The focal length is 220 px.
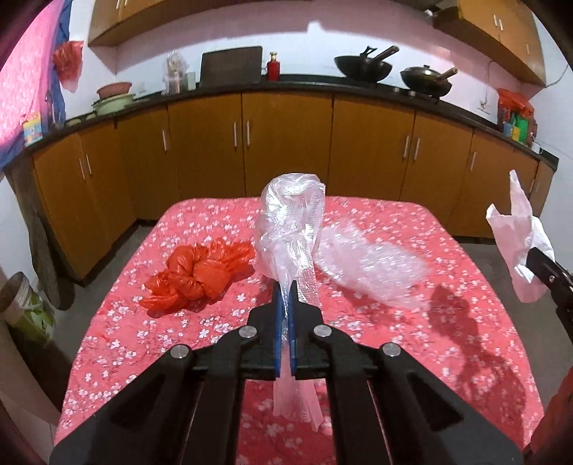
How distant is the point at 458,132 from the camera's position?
0.741 meters

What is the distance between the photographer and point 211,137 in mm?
887

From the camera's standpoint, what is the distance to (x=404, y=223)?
14.15 inches

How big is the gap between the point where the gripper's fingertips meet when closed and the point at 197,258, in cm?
12.5

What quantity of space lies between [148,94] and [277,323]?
1898mm

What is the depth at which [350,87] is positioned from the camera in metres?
0.719

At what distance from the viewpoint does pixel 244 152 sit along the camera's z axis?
92.2cm

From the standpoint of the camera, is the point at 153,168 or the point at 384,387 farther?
the point at 153,168

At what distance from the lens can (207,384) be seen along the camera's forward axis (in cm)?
5.1

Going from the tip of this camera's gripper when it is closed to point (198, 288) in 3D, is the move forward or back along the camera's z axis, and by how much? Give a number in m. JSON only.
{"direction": "forward", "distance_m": 0.068}

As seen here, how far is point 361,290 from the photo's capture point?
23.1 centimetres

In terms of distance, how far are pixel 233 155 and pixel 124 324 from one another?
87.8cm

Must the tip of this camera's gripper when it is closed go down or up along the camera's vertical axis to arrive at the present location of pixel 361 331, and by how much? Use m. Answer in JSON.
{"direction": "down", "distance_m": 0.063}

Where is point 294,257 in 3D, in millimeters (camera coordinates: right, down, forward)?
(5, 14, 128)

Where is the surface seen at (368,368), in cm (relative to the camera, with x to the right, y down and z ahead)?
(3.0, 4.9, 6.5)

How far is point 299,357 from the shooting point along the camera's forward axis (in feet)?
0.229

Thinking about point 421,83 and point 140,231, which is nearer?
point 421,83

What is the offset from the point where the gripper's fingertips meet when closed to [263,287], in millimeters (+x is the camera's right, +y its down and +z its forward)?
(-25, 27, 114)

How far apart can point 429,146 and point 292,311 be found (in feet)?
3.524

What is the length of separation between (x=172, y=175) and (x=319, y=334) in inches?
45.40

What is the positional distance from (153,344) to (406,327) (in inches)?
10.28

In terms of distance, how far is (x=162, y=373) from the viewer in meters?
0.053

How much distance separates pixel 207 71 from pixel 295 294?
1553 millimetres

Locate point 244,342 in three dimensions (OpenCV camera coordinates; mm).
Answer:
(-15, 40, 73)

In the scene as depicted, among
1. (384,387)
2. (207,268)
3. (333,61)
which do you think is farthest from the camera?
(333,61)

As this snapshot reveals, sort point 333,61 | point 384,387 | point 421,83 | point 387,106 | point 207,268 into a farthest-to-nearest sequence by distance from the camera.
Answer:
point 333,61 > point 421,83 > point 387,106 > point 207,268 > point 384,387
